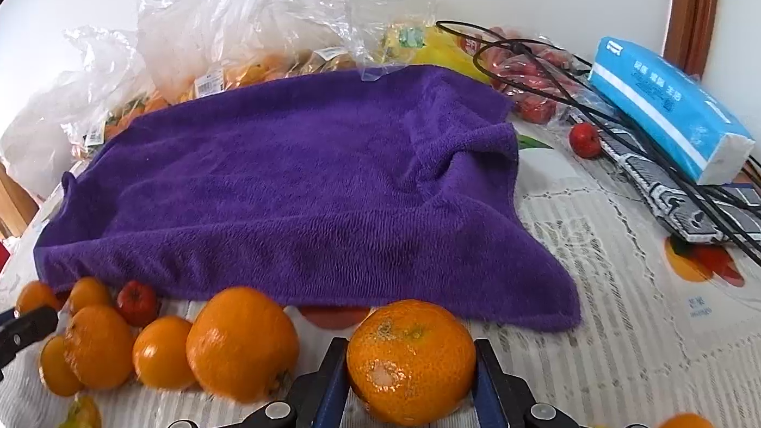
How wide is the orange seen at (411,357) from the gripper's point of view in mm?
Approx. 39 mm
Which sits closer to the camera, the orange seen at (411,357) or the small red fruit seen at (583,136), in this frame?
The orange
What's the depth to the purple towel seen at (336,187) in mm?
Approx. 194 mm
